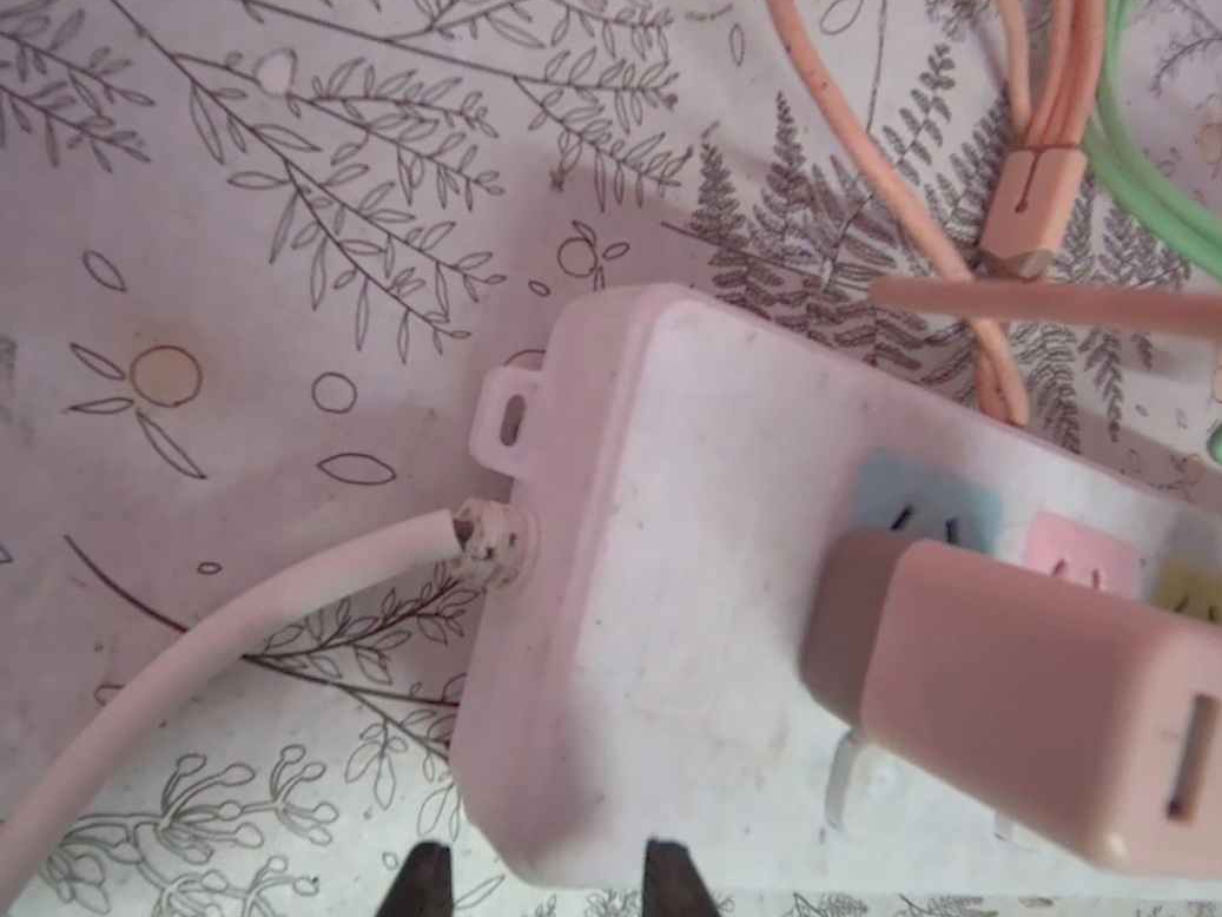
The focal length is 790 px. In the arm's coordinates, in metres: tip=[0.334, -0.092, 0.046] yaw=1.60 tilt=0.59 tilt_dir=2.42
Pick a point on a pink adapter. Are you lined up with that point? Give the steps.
Pink adapter: at (1045, 708)
Going straight down, the gripper lands at: (510, 846)
Error right in the picture ≈ 0.047 m
Error up in the picture ≈ 0.023 m
Picture right, in the arm's axes = (cos(yaw), sin(yaw)) = (cos(1.60), sin(1.60)) = (-0.029, 1.000)
Picture up, in the arm's axes = (-sin(yaw), cos(yaw)) = (-1.000, -0.029)
Move = error right × picture right + error up × picture up = 0.047 × (-0.029, 1.000) + 0.023 × (-1.000, -0.029) = (-0.024, 0.046) m
New position = tip + move = (0.334, -0.092) + (-0.024, 0.046) = (0.310, -0.046) m
Distance to move = √((-0.024)² + 0.046²) = 0.052 m
Lined up (within 0.02 m)? 0.052 ≥ 0.02, so no
